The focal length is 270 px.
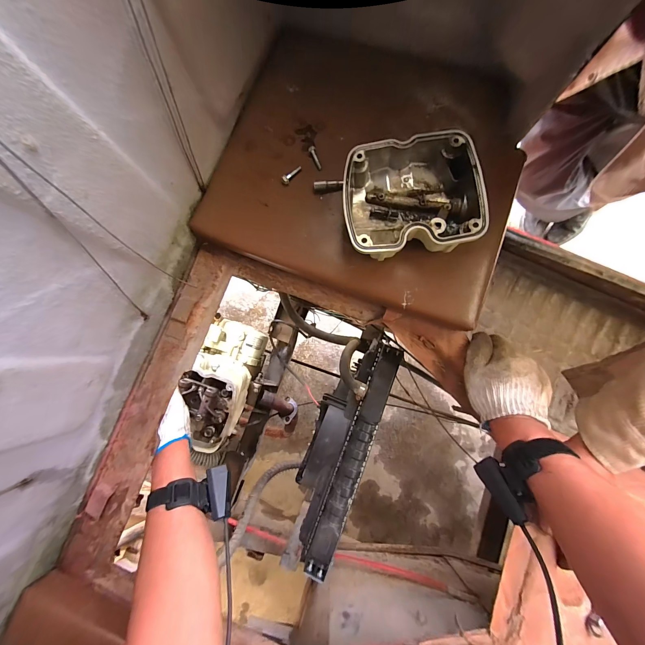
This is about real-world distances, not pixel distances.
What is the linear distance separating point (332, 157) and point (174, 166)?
8.33 inches

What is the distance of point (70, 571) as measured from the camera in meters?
0.39

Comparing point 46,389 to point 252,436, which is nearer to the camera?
point 46,389

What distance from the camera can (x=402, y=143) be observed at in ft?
1.08

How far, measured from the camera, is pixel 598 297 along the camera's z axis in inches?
27.78

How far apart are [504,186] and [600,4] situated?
165mm

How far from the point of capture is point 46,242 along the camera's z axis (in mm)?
241

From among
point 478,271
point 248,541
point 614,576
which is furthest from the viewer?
point 248,541

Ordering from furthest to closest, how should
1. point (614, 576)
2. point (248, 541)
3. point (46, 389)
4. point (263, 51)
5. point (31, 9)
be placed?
point (248, 541) > point (263, 51) > point (46, 389) > point (614, 576) > point (31, 9)

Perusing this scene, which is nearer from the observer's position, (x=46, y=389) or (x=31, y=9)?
(x=31, y=9)

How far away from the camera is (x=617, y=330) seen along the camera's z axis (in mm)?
707

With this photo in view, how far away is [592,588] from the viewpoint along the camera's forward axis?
8.91 inches

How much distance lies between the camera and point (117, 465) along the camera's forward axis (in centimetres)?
40.7

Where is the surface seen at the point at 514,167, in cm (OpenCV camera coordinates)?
(27.3, -22.0, 38.9)

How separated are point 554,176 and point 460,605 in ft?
3.19

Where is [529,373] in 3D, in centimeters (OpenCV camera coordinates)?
(26.6, 6.5, 35.2)

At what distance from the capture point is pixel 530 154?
0.69m

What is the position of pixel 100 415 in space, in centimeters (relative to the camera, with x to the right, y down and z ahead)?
(-30.3, 12.6, 37.3)

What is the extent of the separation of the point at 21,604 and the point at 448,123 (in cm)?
86.1

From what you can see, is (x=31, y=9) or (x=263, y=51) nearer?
(x=31, y=9)

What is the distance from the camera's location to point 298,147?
408mm

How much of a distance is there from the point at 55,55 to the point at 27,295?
7.42 inches

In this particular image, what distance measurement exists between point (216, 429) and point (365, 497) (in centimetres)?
77.2
